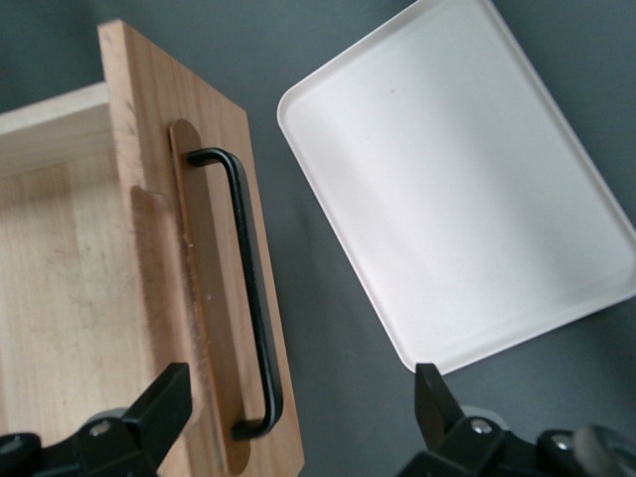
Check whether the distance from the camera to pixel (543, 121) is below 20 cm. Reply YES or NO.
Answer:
NO
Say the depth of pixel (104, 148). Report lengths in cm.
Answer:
30.0
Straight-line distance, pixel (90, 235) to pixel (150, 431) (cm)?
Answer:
26.2
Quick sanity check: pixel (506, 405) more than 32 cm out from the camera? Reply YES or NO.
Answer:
YES
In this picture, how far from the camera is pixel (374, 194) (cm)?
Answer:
45.0
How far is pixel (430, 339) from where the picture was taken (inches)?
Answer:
17.1
